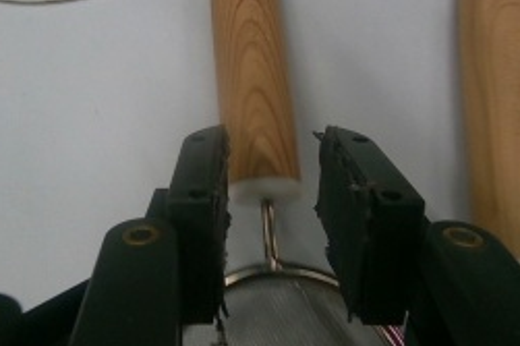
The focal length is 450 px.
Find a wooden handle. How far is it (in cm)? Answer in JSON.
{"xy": [247, 23], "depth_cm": 13.3}
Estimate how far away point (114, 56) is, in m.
0.158
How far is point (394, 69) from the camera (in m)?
0.152
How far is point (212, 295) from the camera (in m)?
0.078
